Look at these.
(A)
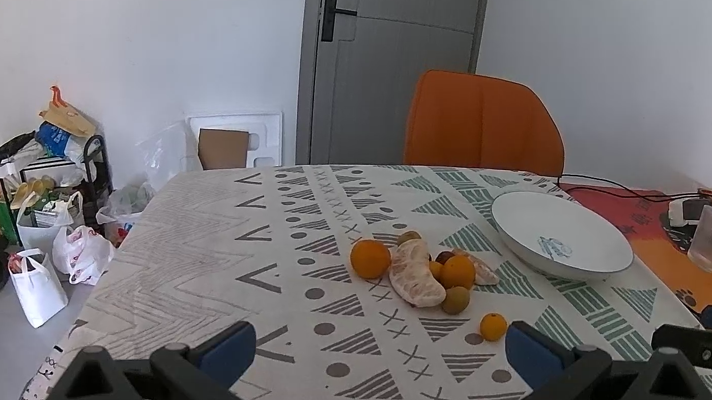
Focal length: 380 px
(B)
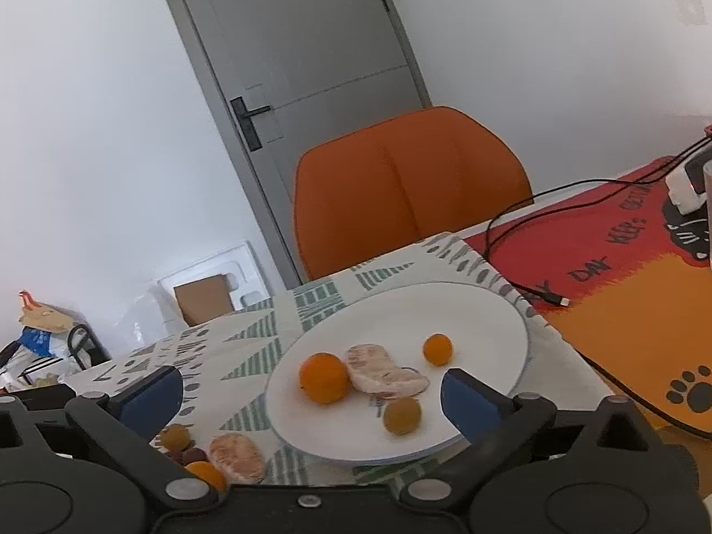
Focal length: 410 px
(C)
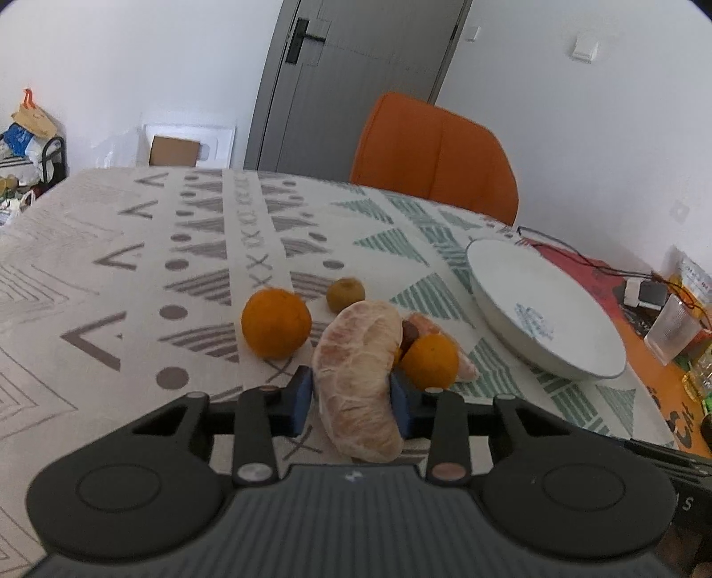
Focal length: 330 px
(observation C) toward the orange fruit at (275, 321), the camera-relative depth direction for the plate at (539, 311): closer
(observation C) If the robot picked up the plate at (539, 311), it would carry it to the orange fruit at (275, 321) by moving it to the left in the frame.
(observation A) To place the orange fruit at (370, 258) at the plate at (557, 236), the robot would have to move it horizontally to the right in the image.
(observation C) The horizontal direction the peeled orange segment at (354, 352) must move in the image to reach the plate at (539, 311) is right.
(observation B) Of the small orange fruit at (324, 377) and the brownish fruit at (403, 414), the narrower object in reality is the brownish fruit.
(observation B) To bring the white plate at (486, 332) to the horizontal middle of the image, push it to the left.
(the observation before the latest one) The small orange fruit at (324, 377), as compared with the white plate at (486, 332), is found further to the left in the image.
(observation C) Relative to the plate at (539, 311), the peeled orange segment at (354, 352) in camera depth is closer.
